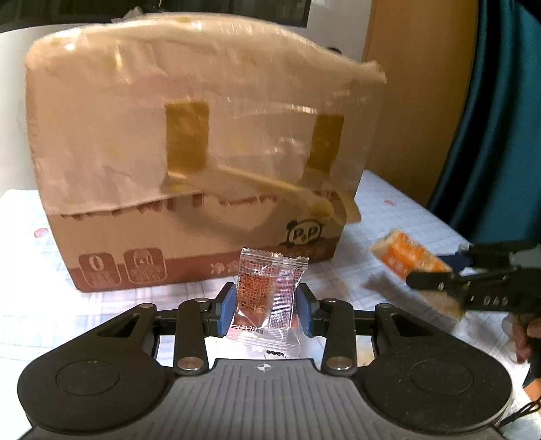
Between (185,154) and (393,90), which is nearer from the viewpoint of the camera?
(185,154)

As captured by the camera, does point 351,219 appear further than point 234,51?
Yes

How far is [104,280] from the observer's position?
18.8 cm

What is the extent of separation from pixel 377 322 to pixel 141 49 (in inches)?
7.14

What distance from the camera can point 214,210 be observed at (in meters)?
0.191

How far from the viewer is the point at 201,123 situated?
0.148 meters

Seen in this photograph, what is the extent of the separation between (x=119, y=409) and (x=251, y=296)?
10.8 cm

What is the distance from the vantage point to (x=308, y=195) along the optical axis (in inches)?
8.58

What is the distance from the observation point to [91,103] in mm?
111

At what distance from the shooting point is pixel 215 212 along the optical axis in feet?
0.631

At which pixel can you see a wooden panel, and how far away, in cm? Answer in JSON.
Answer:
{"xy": [416, 84], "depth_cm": 49.1}

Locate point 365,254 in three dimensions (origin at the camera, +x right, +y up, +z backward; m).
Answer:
(0.130, -0.037, -0.315)

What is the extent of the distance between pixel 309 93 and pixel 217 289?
7.42 inches

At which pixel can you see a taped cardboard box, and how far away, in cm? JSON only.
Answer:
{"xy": [200, 152], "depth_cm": 15.9}

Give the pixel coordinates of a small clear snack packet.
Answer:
[266, 301]

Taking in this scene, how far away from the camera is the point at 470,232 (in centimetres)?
54.2

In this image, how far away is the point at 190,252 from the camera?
20.6cm

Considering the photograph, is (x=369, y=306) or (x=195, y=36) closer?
(x=195, y=36)

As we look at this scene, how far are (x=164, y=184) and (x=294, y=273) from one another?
0.104m

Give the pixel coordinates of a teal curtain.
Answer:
[500, 135]

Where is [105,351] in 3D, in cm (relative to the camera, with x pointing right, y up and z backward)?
(-4.7, -3.6, -5.6)
